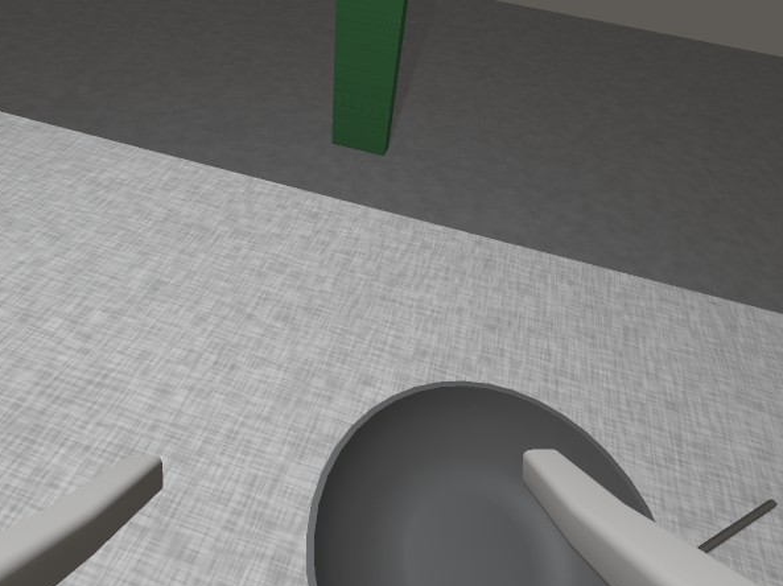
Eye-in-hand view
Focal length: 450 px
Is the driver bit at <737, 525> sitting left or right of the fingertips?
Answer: right
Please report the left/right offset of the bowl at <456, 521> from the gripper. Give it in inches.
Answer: right by 1.9
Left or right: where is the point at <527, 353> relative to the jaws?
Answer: right
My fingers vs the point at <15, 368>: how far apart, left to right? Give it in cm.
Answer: left by 19.0
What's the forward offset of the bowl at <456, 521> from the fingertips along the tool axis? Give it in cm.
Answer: 9.0
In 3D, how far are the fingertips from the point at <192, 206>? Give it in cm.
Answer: 29.6
